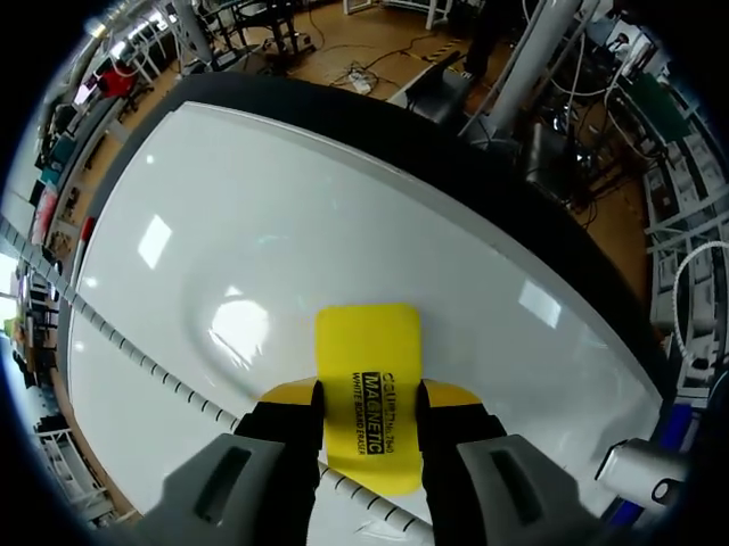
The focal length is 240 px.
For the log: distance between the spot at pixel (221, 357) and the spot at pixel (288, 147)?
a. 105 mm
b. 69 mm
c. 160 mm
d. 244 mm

c. 160 mm

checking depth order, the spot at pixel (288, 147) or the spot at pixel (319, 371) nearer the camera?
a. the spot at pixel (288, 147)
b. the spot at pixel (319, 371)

b. the spot at pixel (319, 371)

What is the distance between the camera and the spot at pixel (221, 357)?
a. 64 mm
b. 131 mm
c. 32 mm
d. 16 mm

b. 131 mm

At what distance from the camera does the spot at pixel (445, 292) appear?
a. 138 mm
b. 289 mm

a. 138 mm

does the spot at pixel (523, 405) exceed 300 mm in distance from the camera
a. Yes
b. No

b. No

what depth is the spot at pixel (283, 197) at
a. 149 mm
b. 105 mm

a. 149 mm

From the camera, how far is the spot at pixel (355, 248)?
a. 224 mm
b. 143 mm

b. 143 mm

